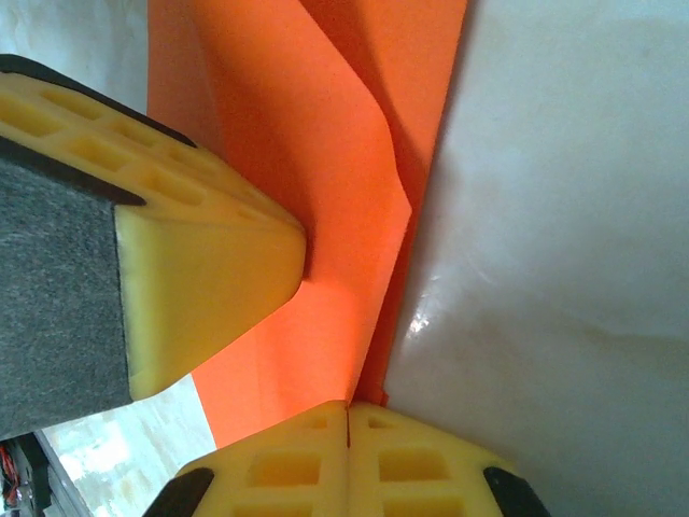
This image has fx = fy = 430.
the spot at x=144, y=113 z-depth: 13 centimeters
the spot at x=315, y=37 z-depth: 8 centimeters
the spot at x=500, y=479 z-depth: 6 centimeters
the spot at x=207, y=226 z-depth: 7 centimeters
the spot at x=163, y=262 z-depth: 6 centimeters
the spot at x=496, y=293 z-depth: 7 centimeters
